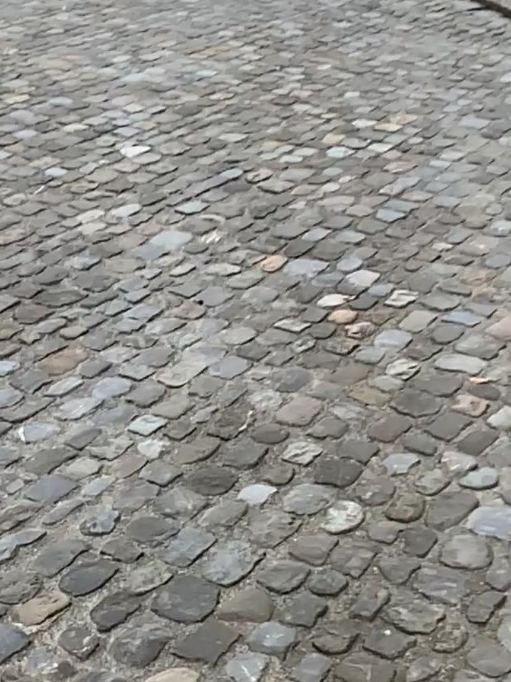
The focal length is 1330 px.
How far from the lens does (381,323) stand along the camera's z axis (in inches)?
142

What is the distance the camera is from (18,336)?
3406 millimetres

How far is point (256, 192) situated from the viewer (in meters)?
4.52

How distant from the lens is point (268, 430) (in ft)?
9.97

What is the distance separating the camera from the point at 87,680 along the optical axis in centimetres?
221

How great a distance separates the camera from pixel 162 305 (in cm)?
364

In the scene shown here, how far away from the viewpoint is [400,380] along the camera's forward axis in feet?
10.9

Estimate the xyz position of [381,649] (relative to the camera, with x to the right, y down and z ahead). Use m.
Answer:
(0.22, 0.54, 2.35)

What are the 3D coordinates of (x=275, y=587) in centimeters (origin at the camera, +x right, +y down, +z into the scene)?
(4, 46, 249)

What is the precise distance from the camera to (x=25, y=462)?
2.85m

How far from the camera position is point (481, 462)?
298 centimetres
